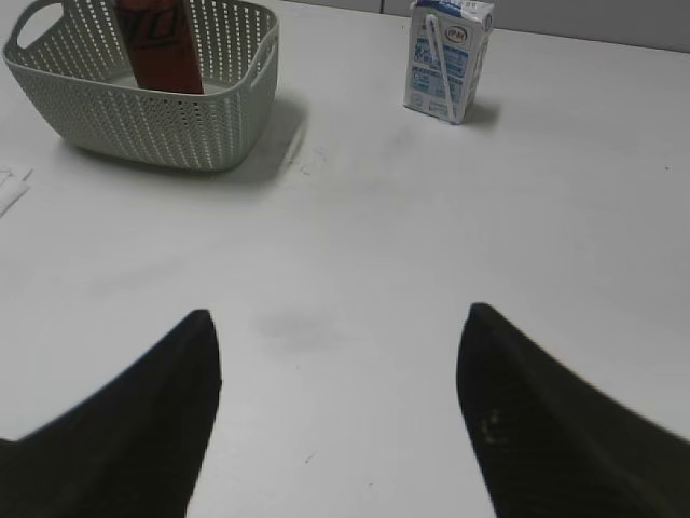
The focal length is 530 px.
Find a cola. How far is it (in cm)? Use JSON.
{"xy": [160, 49], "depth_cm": 41.4}
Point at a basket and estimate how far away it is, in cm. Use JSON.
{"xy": [163, 123], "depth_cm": 39.6}
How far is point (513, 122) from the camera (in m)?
0.518
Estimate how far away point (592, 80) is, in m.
0.570
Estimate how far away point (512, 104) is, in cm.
53.8
